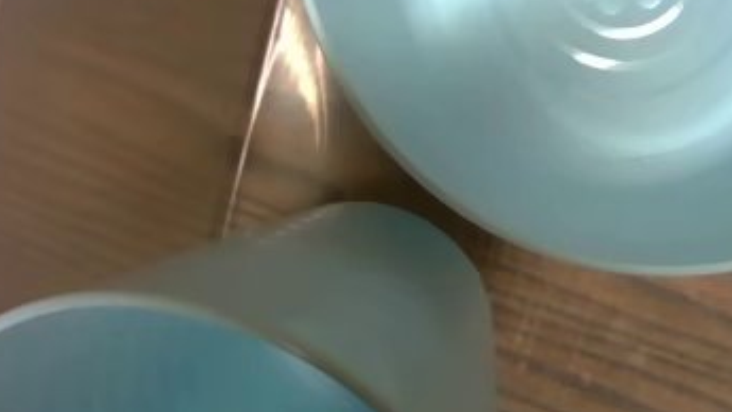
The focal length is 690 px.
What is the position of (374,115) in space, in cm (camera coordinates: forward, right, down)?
(11.0, 0.2, -1.4)

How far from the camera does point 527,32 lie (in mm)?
147

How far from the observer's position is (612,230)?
0.117 metres

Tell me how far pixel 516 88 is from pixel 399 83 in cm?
3.4

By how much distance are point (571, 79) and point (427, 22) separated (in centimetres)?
3.3

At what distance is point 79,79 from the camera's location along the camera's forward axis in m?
0.191

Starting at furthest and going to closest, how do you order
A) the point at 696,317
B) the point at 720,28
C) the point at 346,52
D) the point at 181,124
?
the point at 181,124, the point at 696,317, the point at 720,28, the point at 346,52

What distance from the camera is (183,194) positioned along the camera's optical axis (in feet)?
0.620

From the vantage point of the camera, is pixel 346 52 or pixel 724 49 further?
pixel 724 49

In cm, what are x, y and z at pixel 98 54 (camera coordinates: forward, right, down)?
(19.0, -6.7, -3.8)

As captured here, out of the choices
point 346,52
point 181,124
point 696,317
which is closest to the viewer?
point 346,52

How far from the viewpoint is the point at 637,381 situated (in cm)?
17.1

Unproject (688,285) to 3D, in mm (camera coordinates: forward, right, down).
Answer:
(167, 83, 20)

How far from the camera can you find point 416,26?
14.4cm

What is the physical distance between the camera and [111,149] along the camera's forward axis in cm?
19.1

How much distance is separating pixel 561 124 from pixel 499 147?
0.018m

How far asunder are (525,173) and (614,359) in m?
0.069

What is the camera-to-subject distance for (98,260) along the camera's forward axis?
0.639ft

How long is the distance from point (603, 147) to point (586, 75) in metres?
0.016

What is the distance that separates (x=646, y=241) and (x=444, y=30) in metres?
0.063

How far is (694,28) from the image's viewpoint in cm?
14.0

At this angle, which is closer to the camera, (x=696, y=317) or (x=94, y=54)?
(x=696, y=317)

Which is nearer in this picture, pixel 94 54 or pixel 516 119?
pixel 516 119
